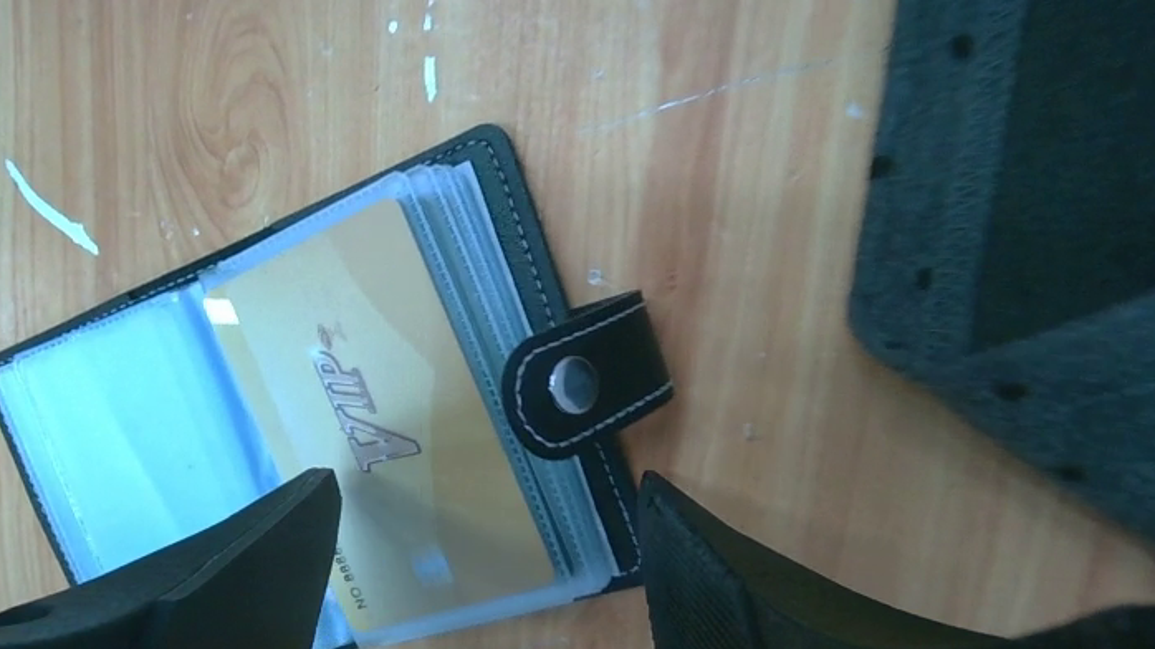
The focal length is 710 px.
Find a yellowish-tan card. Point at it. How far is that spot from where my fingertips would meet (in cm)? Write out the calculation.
Where the fingertips would meet: at (479, 487), depth ≈ 14.9 cm
Yellowish-tan card: at (341, 351), depth ≈ 15.2 cm
Forward = object depth - fingertip depth = 15.2 - 14.9 = 0.3 cm
Right of the fingertips ≈ -3.0 cm
Down from the fingertips ≈ -2.8 cm
Distance = √(forward² + right² + down²) = √(0.3² + (-3.0)² + (-2.8)²) = 4.1 cm
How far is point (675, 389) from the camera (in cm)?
15.0
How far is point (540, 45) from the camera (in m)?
0.143
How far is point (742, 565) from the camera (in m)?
0.092
